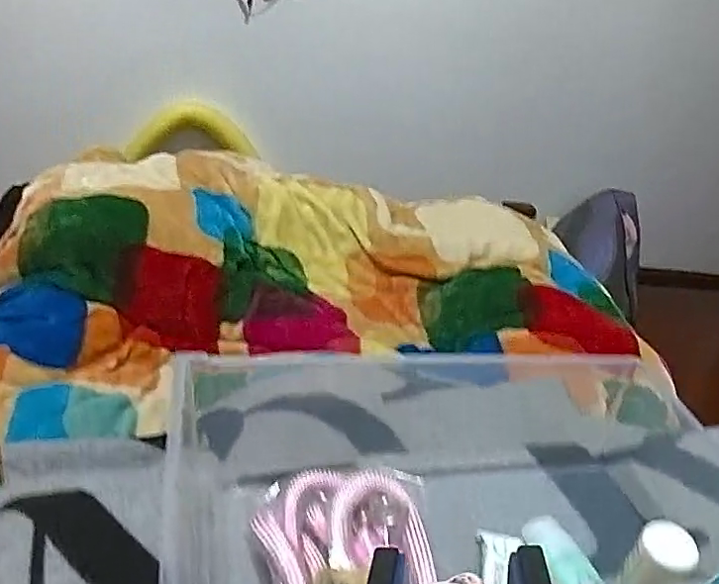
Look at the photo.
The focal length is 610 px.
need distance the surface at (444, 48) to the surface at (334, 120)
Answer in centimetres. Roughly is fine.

about 37 cm

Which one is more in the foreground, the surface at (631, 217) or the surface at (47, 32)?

the surface at (47, 32)

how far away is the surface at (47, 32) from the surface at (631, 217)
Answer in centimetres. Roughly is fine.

about 177 cm

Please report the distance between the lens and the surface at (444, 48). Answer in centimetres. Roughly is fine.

about 164 cm

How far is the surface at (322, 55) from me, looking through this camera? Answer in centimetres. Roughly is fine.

about 159 cm

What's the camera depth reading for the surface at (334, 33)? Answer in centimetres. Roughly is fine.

about 157 cm

